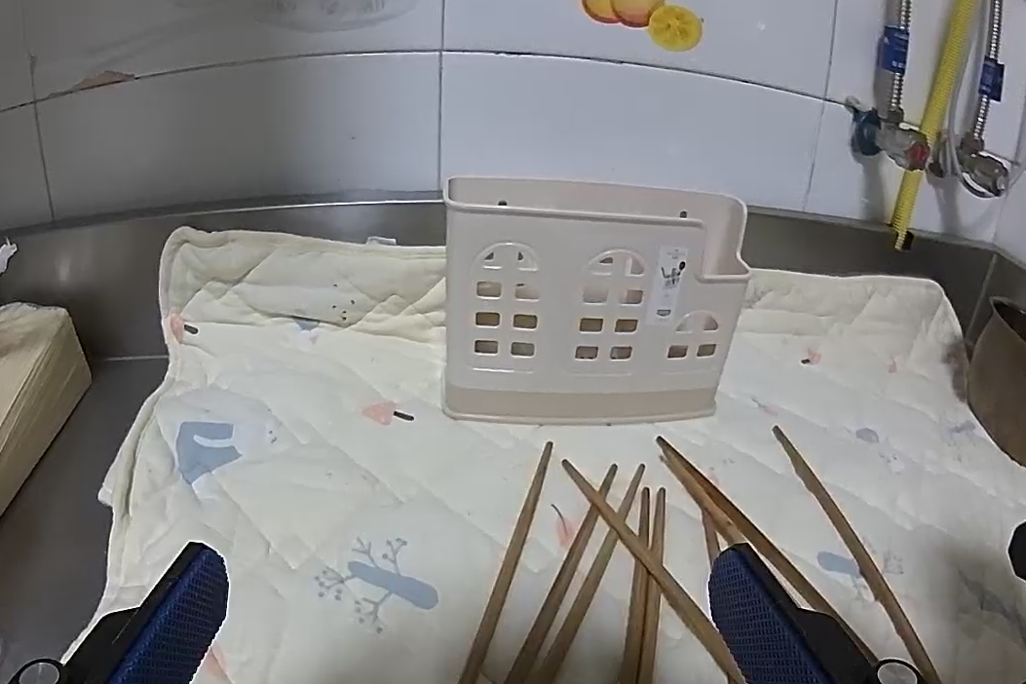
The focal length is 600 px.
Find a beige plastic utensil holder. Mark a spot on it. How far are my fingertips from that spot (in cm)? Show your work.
Where the fingertips would meet: pixel (467, 537), depth ≈ 13.1 cm
Beige plastic utensil holder: pixel (595, 302), depth ≈ 34.0 cm
Forward = object depth - fingertip depth = 34.0 - 13.1 = 20.9 cm
Right of the fingertips ≈ 7.4 cm
Down from the fingertips ≈ -8.0 cm
Total distance = √(forward² + right² + down²) = √(20.9² + 7.4² + (-8.0)²) = 23.6 cm
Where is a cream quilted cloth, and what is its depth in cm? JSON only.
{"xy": [297, 442], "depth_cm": 35.5}
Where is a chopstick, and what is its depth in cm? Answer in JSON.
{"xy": [536, 487], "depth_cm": 33.5}
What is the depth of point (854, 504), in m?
0.320
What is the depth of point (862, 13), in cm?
36.5
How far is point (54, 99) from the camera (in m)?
0.350
